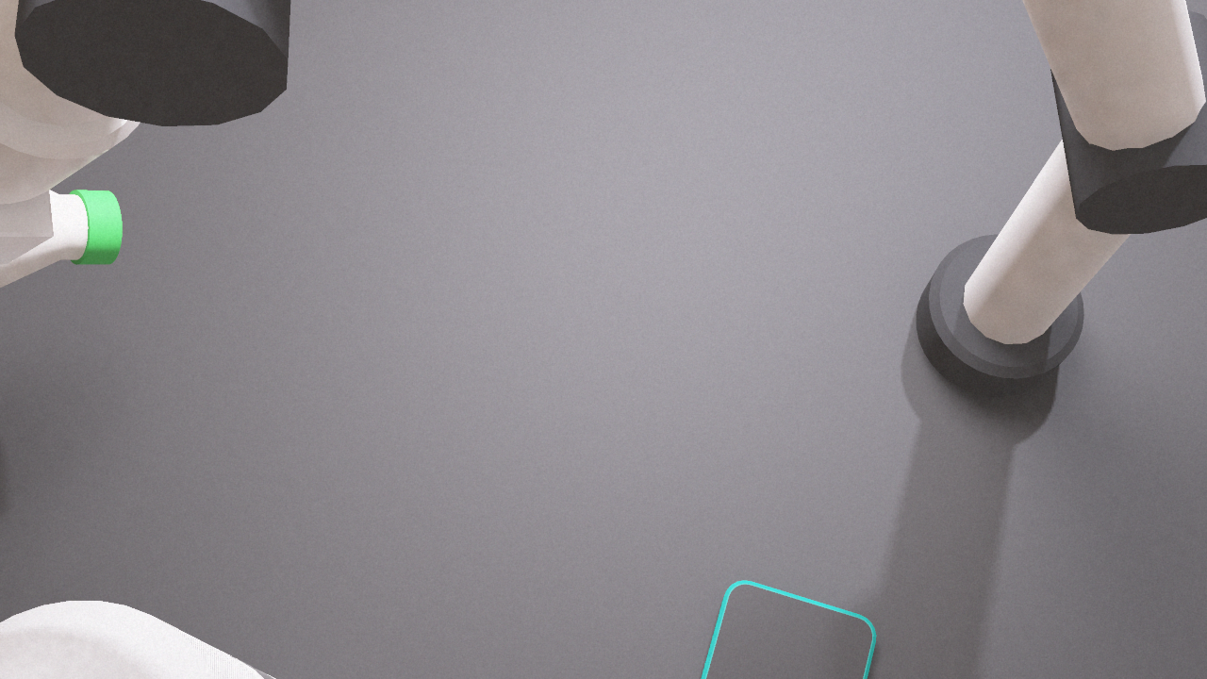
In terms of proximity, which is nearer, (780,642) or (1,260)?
(1,260)

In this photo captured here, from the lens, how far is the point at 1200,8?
0.718m

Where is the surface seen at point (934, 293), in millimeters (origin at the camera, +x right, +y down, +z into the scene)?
(150, -21, 627)

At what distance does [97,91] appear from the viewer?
0.292 metres

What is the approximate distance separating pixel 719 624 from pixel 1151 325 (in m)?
0.254

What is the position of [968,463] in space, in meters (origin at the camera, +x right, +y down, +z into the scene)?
(0.167, 0.057, 0.634)

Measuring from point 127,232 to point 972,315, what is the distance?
40.1cm

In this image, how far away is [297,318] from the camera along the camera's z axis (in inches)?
25.85

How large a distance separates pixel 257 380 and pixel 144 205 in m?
0.110

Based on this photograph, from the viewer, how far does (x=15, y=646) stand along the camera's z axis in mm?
346

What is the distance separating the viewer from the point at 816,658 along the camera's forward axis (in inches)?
23.45

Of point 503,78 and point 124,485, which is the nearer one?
point 124,485

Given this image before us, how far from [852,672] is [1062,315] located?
18.5cm

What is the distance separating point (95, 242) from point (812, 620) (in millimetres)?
337

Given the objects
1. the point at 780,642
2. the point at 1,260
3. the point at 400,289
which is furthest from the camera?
the point at 400,289

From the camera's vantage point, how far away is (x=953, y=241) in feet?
2.205

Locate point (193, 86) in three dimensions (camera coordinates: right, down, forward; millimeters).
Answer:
(-86, -53, 292)

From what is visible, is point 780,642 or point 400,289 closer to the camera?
point 780,642

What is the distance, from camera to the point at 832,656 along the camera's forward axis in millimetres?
596

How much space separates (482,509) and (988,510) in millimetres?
229

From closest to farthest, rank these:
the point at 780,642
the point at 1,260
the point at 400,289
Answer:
the point at 1,260 < the point at 780,642 < the point at 400,289

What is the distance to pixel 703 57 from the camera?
706mm

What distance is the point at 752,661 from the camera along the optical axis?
1.953 feet
